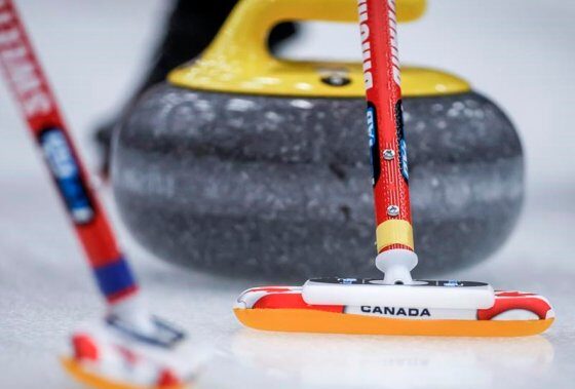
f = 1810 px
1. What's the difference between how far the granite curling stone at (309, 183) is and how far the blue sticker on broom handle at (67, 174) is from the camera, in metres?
Roughly 0.27 meters.
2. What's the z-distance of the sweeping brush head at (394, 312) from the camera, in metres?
Roughly 1.14 meters.
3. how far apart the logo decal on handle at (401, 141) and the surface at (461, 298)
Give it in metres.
Roughly 0.14 meters.
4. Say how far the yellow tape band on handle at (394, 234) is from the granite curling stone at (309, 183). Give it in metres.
Roughly 0.12 meters.
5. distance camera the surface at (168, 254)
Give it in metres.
Roughly 1.34 meters.
